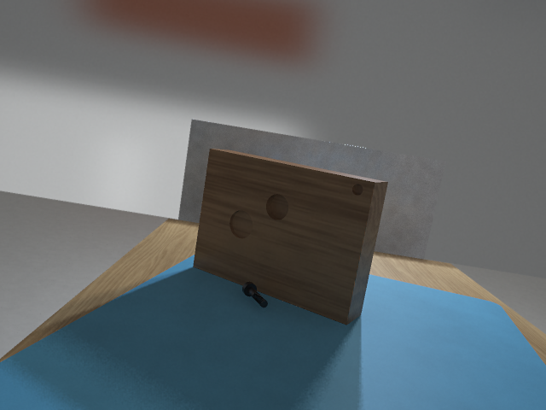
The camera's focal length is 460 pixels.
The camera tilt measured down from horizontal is 9 degrees.
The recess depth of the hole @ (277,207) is 1 cm.
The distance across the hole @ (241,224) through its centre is 3 cm.
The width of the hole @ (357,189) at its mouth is 1 cm.
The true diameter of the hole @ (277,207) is 3 cm.
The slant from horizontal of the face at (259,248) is 90 degrees.
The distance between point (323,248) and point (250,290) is 9 cm.
